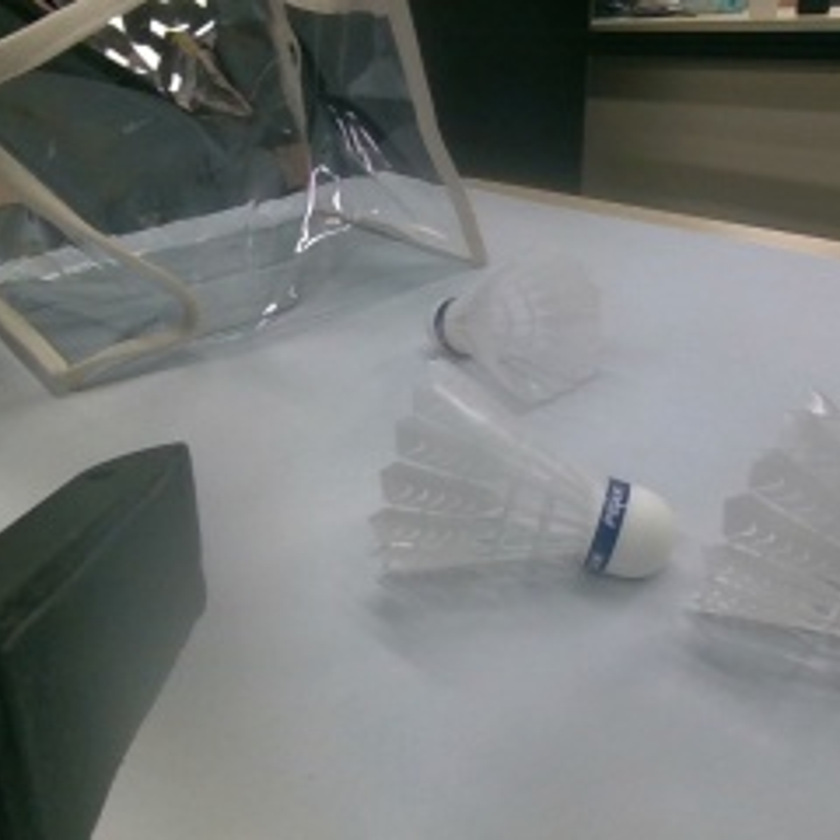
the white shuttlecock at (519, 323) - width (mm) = 59
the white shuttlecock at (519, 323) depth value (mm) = 321
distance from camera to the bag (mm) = 329
